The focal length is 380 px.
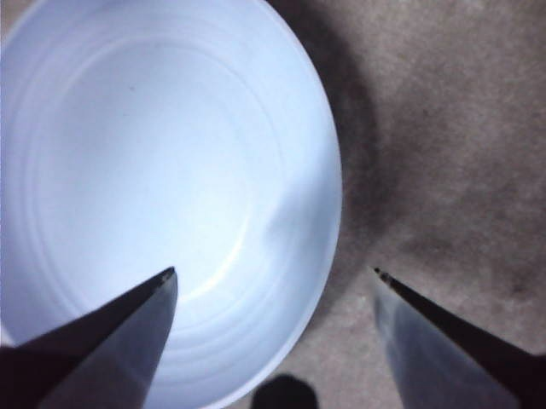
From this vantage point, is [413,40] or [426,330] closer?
[426,330]

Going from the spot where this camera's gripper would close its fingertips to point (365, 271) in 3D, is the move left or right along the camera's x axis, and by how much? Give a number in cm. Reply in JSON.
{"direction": "right", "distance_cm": 3.4}

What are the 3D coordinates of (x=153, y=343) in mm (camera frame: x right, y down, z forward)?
(-36, 40, 109)

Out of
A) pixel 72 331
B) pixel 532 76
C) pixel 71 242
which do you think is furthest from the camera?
pixel 71 242

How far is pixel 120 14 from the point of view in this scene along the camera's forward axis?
0.583ft

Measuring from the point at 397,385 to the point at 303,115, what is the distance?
3.73 inches

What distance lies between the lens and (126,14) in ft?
0.582

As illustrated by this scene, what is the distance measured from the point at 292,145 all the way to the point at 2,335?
0.174 metres

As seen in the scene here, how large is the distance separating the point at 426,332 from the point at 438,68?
0.315 feet

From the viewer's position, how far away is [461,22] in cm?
13.8

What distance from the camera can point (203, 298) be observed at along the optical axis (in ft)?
0.575

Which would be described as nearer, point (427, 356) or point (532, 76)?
point (427, 356)

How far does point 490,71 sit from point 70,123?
0.627 ft

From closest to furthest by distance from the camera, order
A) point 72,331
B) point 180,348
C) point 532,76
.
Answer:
point 72,331 → point 532,76 → point 180,348

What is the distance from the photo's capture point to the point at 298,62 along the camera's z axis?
5.32 inches

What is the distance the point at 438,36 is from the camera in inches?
5.56

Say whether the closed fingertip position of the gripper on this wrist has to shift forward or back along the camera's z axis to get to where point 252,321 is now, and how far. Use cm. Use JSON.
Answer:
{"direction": "forward", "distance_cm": 2.5}

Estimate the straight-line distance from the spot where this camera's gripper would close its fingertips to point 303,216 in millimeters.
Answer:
28

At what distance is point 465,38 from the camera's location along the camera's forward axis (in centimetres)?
13.8

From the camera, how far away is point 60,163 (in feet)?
0.659

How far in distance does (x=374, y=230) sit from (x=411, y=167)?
0.092 feet

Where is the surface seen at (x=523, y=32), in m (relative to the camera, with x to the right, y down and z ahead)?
(0.084, -0.059, 0.132)

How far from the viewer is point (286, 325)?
14.1cm

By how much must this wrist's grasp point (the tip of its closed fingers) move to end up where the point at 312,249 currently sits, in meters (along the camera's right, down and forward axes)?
(0.012, -0.009, 0.008)

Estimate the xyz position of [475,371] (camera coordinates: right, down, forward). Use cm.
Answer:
(4.0, 3.4, 7.8)

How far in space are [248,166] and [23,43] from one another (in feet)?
0.410

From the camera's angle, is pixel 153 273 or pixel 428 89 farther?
pixel 153 273
